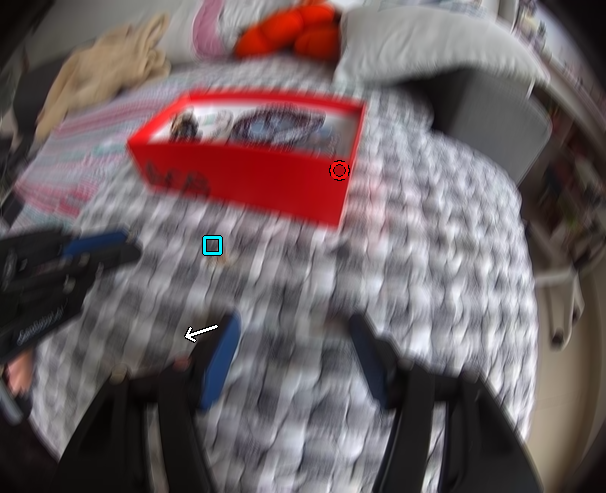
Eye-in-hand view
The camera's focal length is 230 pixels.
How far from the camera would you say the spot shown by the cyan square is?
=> 15.2cm
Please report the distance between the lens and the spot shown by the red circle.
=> 11.5cm
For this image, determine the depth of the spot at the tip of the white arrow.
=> 11.9cm
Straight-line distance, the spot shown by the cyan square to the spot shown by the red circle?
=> 9.6cm
